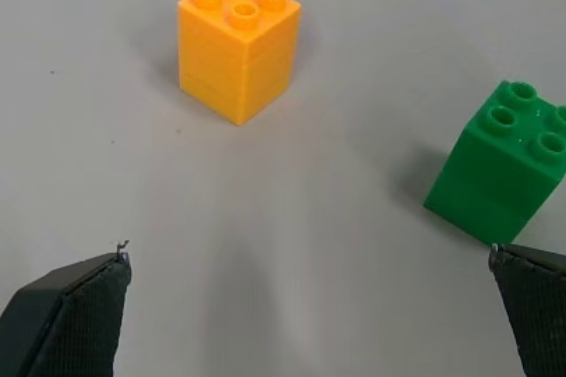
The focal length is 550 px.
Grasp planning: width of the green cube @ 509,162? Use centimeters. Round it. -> 3 cm
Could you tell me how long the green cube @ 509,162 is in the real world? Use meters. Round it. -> 0.05 m
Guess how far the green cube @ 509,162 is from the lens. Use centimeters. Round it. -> 16 cm
